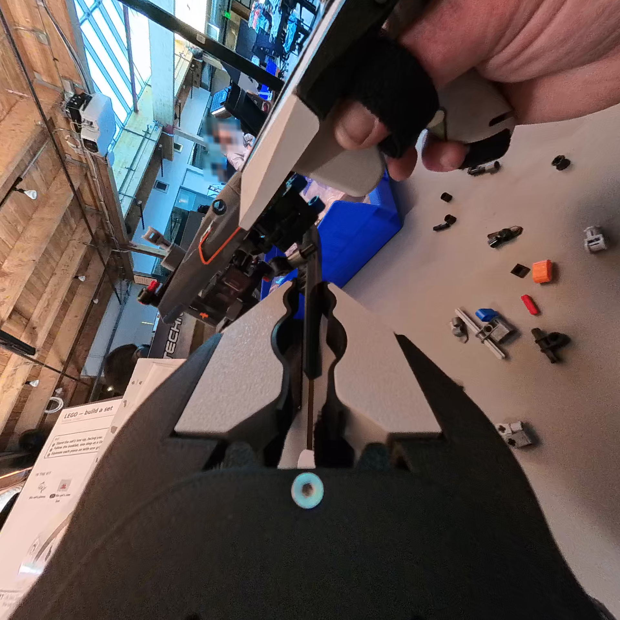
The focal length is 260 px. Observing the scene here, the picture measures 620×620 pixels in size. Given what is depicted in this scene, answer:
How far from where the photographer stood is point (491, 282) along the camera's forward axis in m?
0.21

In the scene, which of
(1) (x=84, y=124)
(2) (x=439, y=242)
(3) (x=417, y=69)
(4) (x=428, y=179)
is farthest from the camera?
(1) (x=84, y=124)

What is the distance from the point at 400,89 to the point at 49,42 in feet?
17.45

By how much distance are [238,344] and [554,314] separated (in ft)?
0.66

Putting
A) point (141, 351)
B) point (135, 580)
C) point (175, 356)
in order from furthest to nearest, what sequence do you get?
point (141, 351) > point (175, 356) > point (135, 580)

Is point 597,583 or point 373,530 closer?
point 373,530

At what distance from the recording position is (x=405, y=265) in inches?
12.10

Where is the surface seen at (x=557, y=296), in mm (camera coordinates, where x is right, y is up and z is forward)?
(163, 9, 171)

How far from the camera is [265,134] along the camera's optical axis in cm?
11.3

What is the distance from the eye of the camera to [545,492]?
0.15 m

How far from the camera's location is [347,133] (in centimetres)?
10.9

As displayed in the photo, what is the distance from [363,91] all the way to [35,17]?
5.20m

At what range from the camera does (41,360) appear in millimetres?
4733

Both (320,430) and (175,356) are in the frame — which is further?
(175,356)

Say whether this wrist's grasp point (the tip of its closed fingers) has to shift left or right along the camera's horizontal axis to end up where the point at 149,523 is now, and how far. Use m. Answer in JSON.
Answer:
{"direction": "left", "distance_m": 0.028}

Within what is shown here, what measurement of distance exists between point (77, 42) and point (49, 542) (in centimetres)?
517.6

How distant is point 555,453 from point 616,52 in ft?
0.63

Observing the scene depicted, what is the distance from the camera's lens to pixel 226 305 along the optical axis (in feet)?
0.54

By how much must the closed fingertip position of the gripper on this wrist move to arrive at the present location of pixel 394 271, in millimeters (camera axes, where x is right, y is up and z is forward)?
(105, 32, 171)

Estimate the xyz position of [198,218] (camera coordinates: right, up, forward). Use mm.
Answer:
(-458, 377, 1068)

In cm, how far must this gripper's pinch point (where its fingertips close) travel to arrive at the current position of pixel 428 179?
24.5

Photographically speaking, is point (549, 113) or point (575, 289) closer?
point (549, 113)

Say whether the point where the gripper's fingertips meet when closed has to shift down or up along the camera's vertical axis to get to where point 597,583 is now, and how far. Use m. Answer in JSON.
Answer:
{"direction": "down", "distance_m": 0.153}

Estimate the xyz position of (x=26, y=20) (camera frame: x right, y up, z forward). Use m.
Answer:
(-3.145, 3.213, 2.887)

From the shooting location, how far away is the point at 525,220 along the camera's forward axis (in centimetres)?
19.9

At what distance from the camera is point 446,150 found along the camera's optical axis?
0.483 feet

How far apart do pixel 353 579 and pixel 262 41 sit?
6222 millimetres
